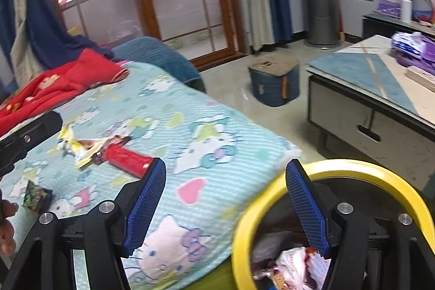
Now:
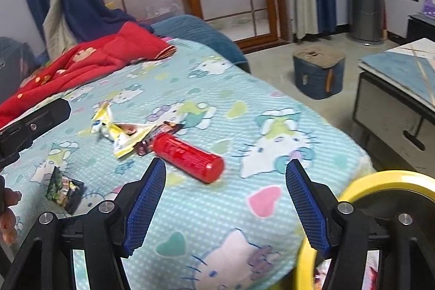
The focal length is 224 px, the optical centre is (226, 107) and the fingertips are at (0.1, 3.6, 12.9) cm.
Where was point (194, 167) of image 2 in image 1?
[135, 167]
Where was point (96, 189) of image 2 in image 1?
[62, 195]
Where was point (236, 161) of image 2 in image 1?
[171, 162]
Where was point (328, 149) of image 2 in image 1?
[251, 145]
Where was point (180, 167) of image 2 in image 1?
[126, 170]
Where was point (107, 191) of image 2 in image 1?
[71, 195]
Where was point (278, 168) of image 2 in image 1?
[204, 164]
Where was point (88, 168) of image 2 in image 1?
[56, 179]
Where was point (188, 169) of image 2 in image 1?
[130, 170]
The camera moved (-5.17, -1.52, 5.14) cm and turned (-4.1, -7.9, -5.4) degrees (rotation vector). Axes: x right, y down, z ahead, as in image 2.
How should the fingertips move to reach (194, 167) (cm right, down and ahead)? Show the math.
In image 1: (135, 167)
Lens distortion: too large to triangulate
Depth ≈ 23.4 cm
Right of the camera ≈ -3.4 cm
Down from the camera ≈ 6.5 cm
Offset = (right, down, depth) − fingertips = (-3.4, 6.5, 23.4) − (0.1, 3.6, 12.9) = (-3.5, 2.9, 10.5) cm
Between the fingers? no
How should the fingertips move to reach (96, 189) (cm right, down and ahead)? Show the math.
In image 1: (62, 195)
Lens distortion: too large to triangulate
Depth ≈ 24.1 cm
Right of the camera ≈ -16.8 cm
Down from the camera ≈ 10.7 cm
Offset = (right, down, depth) − fingertips = (-16.8, 10.7, 24.1) − (0.1, 3.6, 12.9) = (-16.9, 7.1, 11.2) cm
Between the fingers? no
